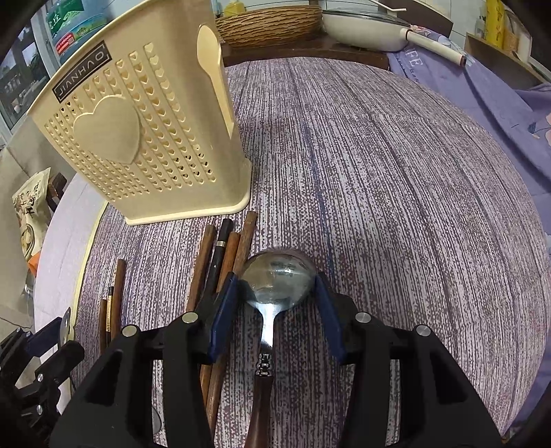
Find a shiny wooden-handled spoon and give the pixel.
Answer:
[279,282]

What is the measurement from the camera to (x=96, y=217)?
0.20 m

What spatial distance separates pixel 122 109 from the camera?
0.08 metres

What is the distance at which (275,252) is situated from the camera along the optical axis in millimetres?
133

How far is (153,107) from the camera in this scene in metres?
0.08

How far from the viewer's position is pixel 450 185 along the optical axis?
0.15 m

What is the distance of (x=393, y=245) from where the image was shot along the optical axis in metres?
0.13

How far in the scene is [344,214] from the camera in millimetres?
150

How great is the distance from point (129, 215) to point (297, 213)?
0.16m

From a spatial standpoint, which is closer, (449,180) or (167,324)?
(167,324)

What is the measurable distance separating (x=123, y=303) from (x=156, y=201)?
9.2 centimetres

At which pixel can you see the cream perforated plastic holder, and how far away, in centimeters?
[144, 138], 9.9 centimeters

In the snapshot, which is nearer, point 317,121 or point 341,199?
point 341,199

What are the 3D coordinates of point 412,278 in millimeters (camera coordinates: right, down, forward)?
(92, 38, 116)

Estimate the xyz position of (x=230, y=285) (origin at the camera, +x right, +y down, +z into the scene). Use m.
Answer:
(-0.023, 0.033, 0.105)

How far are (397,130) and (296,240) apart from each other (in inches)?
7.08

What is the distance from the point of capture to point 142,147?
0.344 ft

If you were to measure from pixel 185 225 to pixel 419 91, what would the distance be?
16.58 inches

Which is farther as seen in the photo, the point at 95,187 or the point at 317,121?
the point at 317,121
